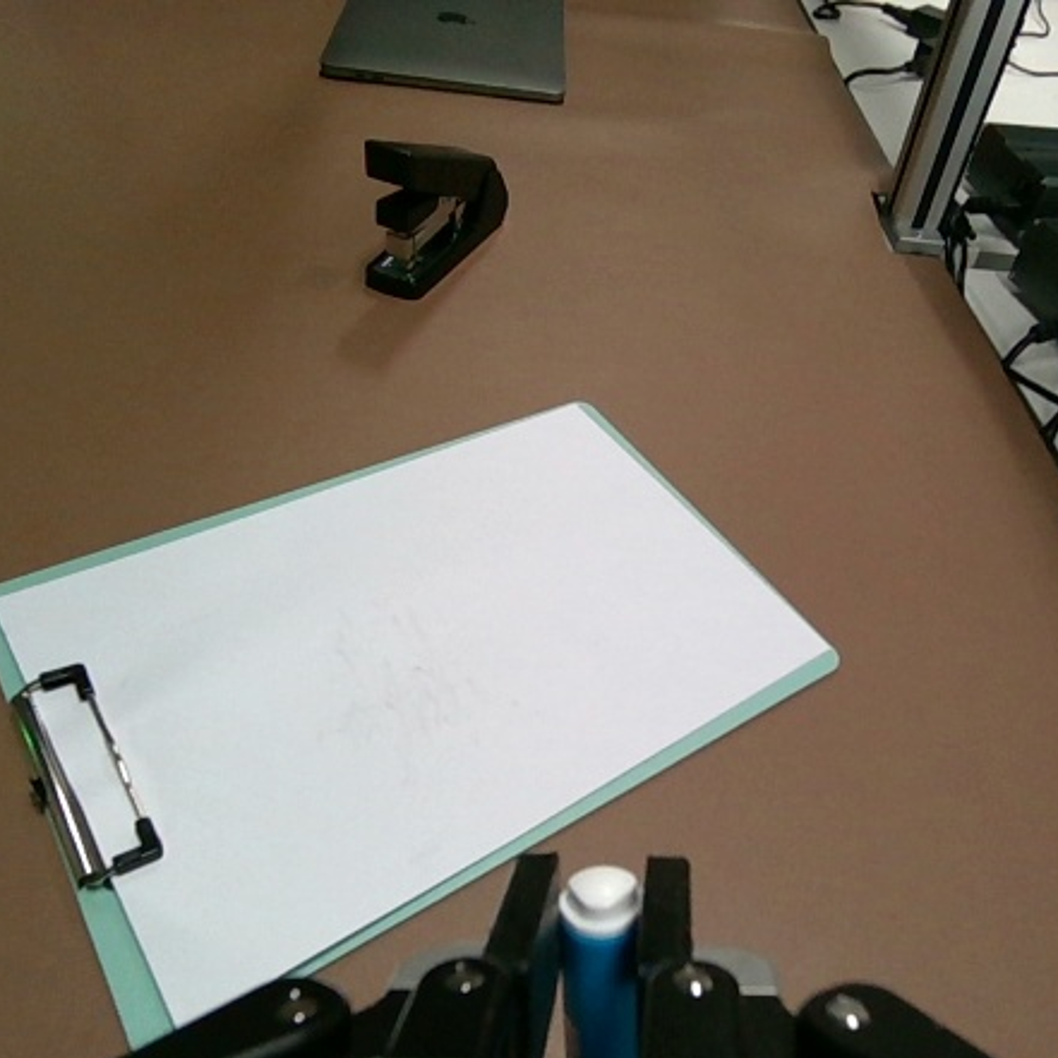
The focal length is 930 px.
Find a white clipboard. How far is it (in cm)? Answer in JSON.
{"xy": [401, 684], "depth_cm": 38.8}
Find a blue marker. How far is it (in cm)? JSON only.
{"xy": [596, 984], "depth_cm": 15.4}
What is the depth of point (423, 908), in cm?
32.7
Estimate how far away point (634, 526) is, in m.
0.48
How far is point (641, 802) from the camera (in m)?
0.37
